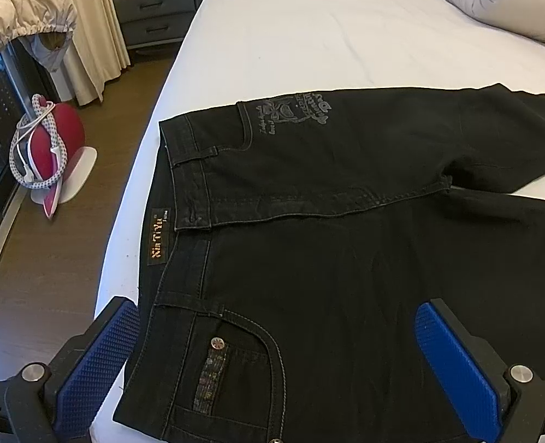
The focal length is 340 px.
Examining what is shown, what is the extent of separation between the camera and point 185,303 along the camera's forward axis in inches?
12.70

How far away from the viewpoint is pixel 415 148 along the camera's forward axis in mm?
439

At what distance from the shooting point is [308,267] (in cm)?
34.5

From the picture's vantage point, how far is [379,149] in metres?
0.442

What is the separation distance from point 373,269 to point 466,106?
0.392m

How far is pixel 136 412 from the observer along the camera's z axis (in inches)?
9.95

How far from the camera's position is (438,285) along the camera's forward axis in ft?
1.056

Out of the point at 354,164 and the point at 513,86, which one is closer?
the point at 354,164

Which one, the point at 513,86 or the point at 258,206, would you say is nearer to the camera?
the point at 258,206

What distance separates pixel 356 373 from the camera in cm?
27.8

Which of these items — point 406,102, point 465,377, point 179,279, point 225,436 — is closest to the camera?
point 465,377

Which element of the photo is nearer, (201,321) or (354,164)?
(201,321)

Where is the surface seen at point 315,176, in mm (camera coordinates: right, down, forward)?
(53, -56, 416)

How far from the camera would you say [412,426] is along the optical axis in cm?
24.2

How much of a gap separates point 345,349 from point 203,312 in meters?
0.139

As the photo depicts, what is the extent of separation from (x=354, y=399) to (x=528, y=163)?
445 millimetres

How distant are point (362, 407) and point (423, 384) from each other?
0.201 feet

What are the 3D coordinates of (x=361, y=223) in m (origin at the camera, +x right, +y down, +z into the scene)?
(0.100, 0.003, 0.374)

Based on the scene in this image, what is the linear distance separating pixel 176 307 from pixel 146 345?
0.050 metres

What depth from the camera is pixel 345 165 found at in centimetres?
42.7

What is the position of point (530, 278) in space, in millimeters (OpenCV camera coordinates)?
(307, 72, 313)

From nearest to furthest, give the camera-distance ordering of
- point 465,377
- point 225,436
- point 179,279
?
point 465,377, point 225,436, point 179,279

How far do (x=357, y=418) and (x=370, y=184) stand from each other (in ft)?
0.887
